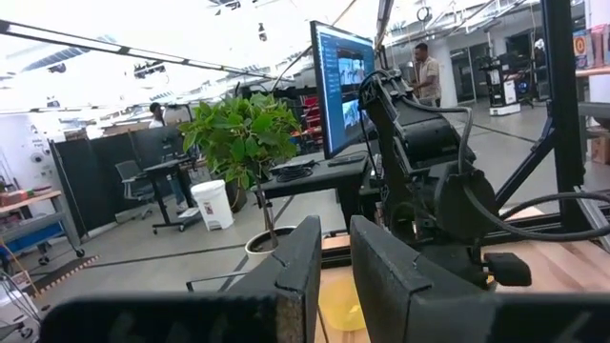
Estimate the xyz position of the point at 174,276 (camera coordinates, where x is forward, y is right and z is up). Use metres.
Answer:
(2.974, -1.287, -0.992)

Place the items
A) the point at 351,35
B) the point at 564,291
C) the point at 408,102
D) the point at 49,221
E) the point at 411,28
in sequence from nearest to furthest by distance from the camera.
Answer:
1. the point at 408,102
2. the point at 564,291
3. the point at 351,35
4. the point at 49,221
5. the point at 411,28

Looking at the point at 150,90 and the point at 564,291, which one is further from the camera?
the point at 150,90

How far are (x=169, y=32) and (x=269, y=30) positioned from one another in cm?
145.4

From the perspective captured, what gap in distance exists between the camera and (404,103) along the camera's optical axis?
1.629ft

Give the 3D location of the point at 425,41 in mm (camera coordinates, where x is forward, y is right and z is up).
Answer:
(5011, 1923, 2172)

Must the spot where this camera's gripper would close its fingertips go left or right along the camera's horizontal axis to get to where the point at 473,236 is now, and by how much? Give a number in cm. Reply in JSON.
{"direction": "right", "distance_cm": 15.9}

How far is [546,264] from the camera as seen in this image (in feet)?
1.974

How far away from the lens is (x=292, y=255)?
74mm

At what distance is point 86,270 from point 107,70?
3.098 m

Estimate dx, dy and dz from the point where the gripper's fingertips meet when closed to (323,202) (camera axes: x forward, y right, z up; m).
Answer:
(3.985, 0.198, -0.352)

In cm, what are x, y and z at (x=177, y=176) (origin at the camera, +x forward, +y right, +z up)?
(506.8, -213.9, -3.9)

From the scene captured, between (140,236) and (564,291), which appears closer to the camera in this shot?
(564,291)

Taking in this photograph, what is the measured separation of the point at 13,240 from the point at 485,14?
7134 mm

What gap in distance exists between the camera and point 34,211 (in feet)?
12.432

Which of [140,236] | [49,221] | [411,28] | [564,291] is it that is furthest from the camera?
[411,28]

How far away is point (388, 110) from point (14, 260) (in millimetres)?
3716

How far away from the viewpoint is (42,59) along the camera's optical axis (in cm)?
433.4

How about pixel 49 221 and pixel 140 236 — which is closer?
pixel 49 221

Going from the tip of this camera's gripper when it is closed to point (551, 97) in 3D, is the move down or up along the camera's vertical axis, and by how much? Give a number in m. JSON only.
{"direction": "up", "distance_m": 0.175}

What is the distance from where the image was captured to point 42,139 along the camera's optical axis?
14.528 ft

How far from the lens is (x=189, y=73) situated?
16.724 feet

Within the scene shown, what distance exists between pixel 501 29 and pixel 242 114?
233.34 inches

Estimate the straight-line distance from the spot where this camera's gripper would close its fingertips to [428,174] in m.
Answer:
0.300

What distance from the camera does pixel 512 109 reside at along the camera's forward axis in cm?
523.9

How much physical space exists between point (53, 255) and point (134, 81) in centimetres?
285.4

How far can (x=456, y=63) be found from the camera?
5.115 meters
